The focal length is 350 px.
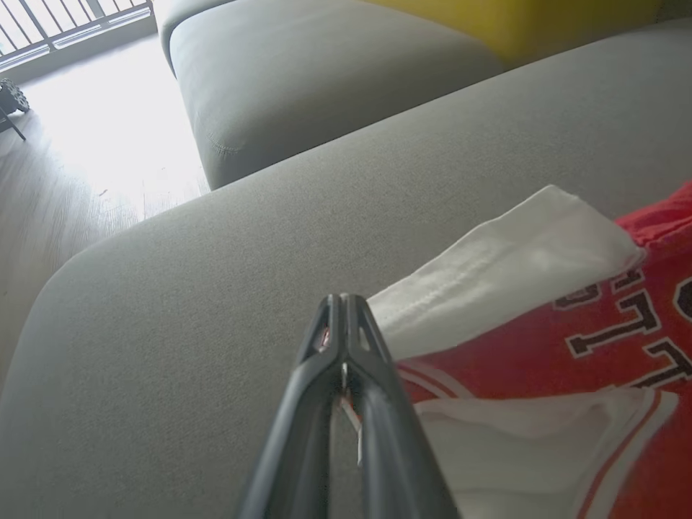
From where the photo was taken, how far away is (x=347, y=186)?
353 mm

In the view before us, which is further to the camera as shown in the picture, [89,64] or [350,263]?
[89,64]

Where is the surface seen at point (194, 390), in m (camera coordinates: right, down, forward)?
(-0.104, 0.089, 0.234)

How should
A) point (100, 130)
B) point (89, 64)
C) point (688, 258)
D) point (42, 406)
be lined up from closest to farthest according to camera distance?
point (688, 258) → point (42, 406) → point (100, 130) → point (89, 64)

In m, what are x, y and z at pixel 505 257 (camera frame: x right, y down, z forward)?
(0.064, -0.001, 0.141)

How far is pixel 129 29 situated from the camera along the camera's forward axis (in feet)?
9.461

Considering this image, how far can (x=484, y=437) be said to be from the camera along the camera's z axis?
0.582 ft

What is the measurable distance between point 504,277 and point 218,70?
824mm

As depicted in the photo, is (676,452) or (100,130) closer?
(676,452)

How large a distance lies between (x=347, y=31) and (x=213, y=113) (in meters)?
0.353

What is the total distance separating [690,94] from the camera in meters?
0.353

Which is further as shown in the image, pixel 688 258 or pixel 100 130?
pixel 100 130

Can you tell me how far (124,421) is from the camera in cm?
23.1

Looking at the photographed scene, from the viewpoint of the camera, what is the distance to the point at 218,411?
22.1 cm

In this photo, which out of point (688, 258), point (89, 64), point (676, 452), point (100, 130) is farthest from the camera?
point (89, 64)

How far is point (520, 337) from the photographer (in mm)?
214

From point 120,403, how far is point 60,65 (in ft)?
12.596

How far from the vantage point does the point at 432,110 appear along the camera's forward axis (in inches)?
17.51

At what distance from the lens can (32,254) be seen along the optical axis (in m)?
1.090

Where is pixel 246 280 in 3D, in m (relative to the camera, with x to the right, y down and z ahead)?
(-0.083, 0.017, 0.292)

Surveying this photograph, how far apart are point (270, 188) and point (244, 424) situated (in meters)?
0.254

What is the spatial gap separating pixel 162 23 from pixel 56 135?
2.730 ft

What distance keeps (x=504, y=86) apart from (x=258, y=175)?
32.6cm
